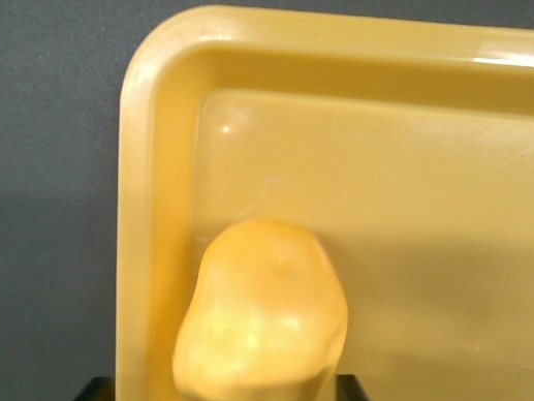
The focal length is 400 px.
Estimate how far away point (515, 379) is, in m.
0.197
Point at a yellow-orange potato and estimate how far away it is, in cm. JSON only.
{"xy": [263, 311], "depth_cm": 14.9}
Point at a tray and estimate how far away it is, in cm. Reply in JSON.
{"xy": [454, 186], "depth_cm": 17.9}
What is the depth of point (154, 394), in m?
0.188
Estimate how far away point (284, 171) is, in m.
0.182
